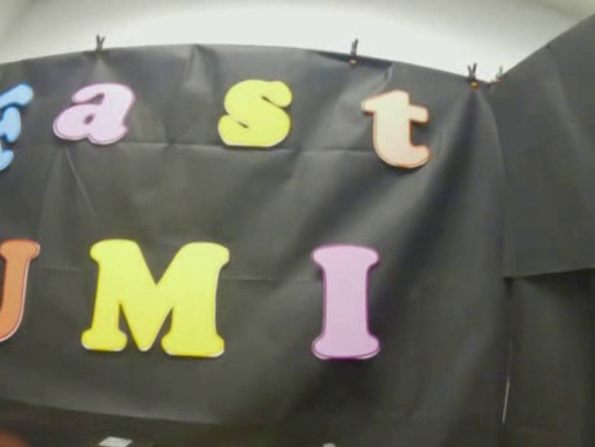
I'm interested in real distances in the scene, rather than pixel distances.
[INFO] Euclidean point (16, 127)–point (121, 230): 21 inches
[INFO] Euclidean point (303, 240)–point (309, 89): 20 inches
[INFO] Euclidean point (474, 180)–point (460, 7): 44 inches
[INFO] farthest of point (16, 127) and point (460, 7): point (460, 7)
